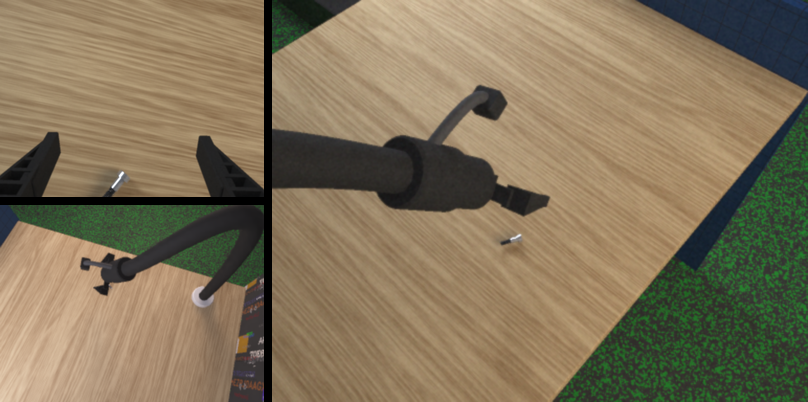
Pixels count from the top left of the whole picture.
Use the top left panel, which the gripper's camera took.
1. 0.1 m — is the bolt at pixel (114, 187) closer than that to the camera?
no
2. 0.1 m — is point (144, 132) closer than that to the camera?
no
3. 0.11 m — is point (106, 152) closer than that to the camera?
no
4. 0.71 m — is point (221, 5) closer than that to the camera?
yes
